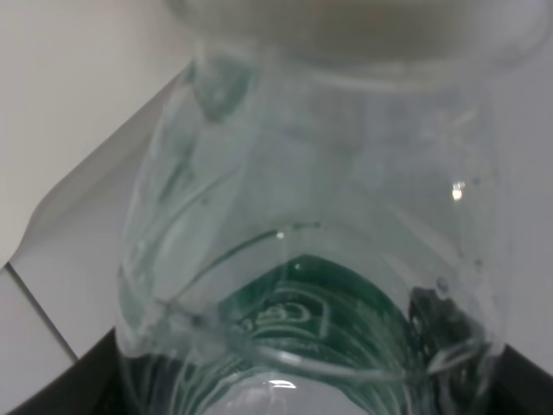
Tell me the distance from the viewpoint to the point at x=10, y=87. Somewhere near 191 millimeters.
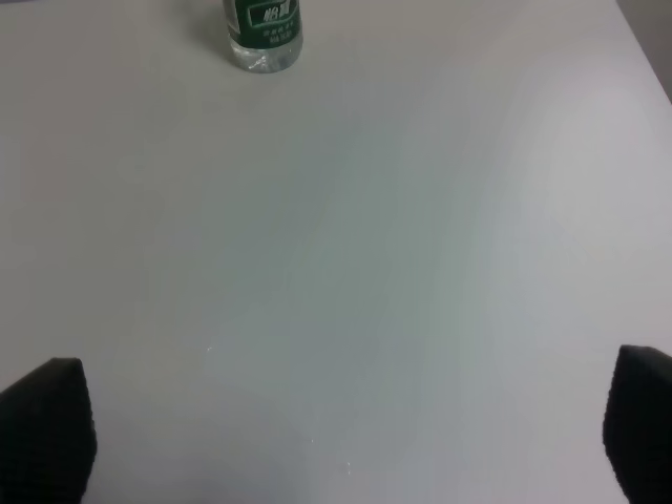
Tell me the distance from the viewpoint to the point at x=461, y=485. Somewhere near 310 millimeters.
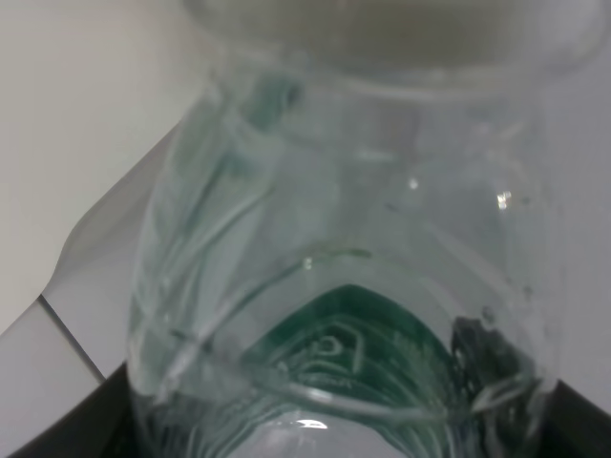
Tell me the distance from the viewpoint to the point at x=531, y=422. Somewhere near 102 millimeters.
